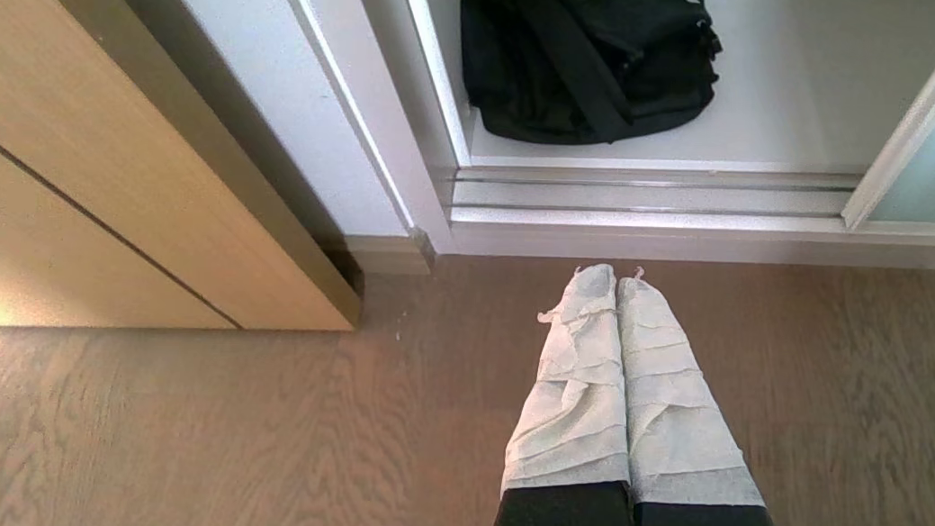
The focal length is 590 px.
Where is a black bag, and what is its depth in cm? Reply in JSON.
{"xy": [587, 52], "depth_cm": 70.5}
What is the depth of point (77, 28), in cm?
34.5
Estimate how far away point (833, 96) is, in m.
0.824
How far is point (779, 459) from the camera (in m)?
0.699
